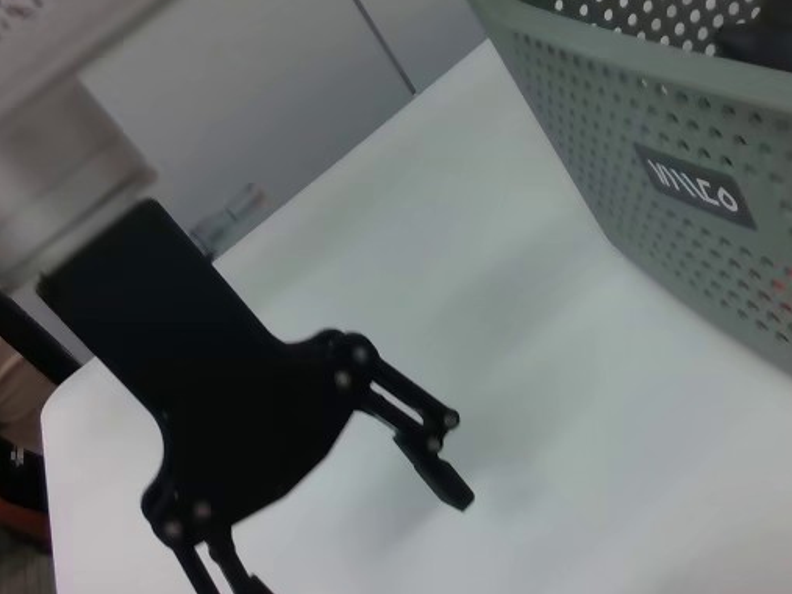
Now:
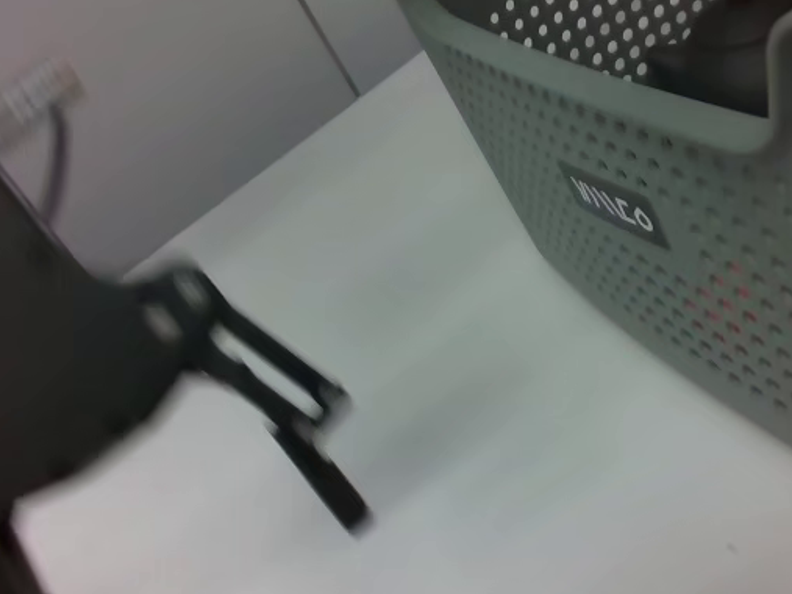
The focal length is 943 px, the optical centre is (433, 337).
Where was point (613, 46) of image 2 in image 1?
[680, 28]
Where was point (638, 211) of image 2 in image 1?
[721, 192]
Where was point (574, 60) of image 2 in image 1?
[645, 41]
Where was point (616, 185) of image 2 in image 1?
[697, 165]
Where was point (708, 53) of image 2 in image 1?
[781, 31]
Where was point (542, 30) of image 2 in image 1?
[608, 15]
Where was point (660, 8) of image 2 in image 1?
out of view
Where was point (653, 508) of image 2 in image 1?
[742, 498]
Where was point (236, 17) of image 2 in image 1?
[294, 21]
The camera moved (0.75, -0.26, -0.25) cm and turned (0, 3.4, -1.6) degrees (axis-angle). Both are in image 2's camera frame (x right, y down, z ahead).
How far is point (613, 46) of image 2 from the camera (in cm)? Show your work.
In image 1: (680, 28)
Lens distortion: small
Corrected for the turn = (680, 28) rotated by (0, -3.4, 1.6) degrees = (629, 38)
Shift in x = 629 - 613 = 16 px
Pixels from centre = 629 - 433 = 196 px
Depth = (focal length · move right - pixels from centre · move ahead) / shift = (943 · 0.75 - 196 · (-0.25)) / 16 = (707.25 - (-49)) / 16 = 756.25 / 16 = 47.3 cm
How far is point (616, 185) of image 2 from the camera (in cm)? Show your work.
In image 1: (697, 165)
Lens distortion: small
Corrected for the turn = (697, 165) rotated by (0, -3.4, 1.6) degrees = (642, 174)
Shift in x = 642 - 616 = 26 px
Pixels from centre = 642 - 433 = 209 px
Depth = (focal length · move right - pixels from centre · move ahead) / shift = (943 · 0.75 - 209 · (-0.25)) / 26 = (707.25 - (-52.25)) / 26 = 759.5 / 26 = 29.2 cm
